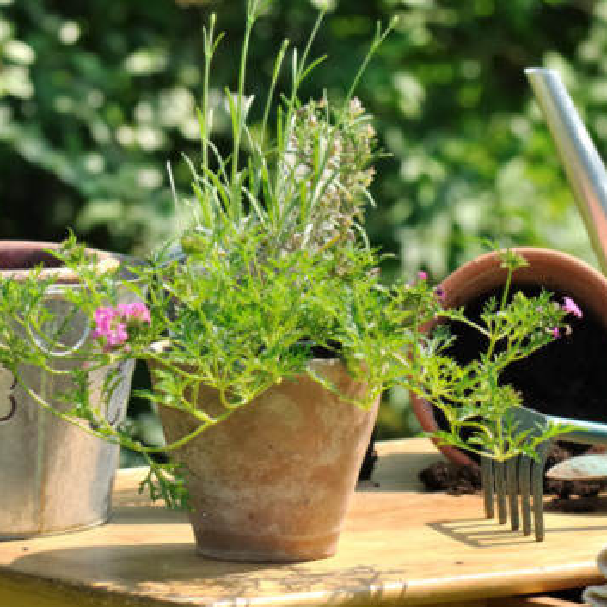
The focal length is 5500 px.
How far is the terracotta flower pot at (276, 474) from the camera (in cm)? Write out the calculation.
Opposite edges: (174, 452), (367, 452)
Real size ≈ 11.5 cm
Apparent size = 367 - 174 = 193 px
Depth = focal length · real size / apparent size = 5500 · 11.5 / 193 = 327.7 cm
